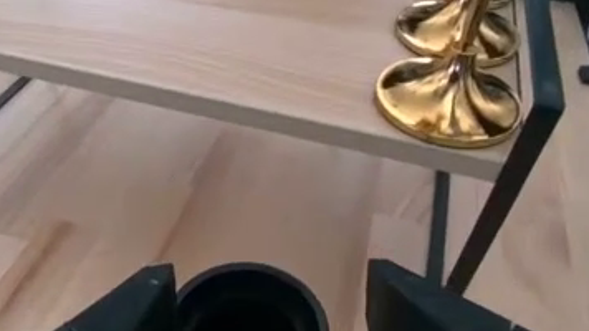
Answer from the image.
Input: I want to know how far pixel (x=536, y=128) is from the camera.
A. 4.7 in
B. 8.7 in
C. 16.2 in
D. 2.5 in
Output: B. 8.7 in
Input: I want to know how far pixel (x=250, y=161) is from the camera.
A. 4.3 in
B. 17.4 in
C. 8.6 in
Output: B. 17.4 in
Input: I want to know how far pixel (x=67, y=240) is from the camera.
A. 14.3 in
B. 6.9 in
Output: A. 14.3 in
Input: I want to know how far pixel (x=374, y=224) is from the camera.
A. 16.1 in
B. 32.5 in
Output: A. 16.1 in
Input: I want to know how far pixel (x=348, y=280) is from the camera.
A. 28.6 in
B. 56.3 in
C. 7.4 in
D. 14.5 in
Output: D. 14.5 in
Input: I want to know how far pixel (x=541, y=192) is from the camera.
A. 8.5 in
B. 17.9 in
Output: B. 17.9 in
